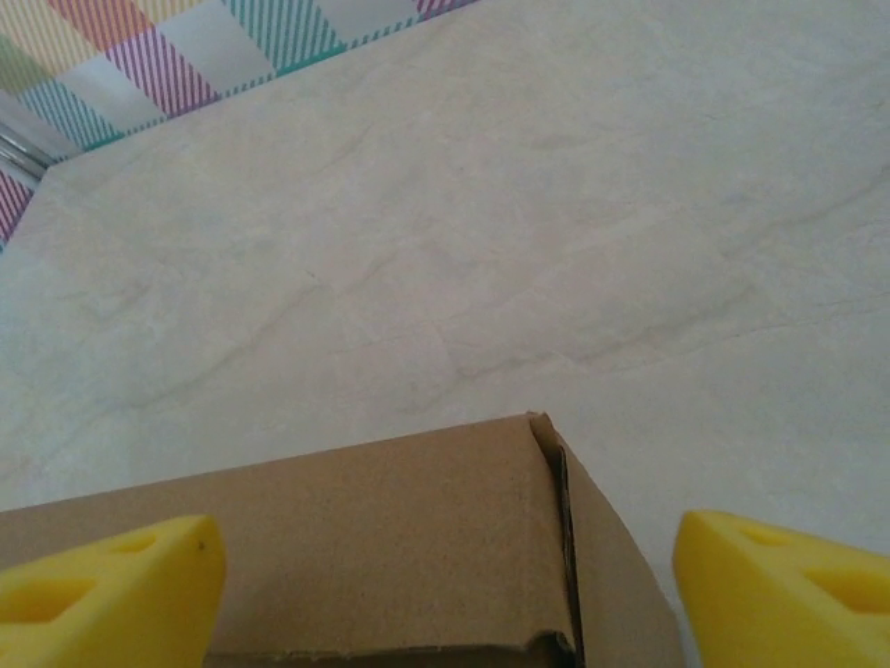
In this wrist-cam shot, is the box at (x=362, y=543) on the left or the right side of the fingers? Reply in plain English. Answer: With respect to the fingers, the box at (x=362, y=543) is located on the left.
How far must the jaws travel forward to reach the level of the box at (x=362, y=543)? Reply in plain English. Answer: The forward distance from the fingertips along the gripper's pointing direction to the box at (x=362, y=543) is 8 mm.
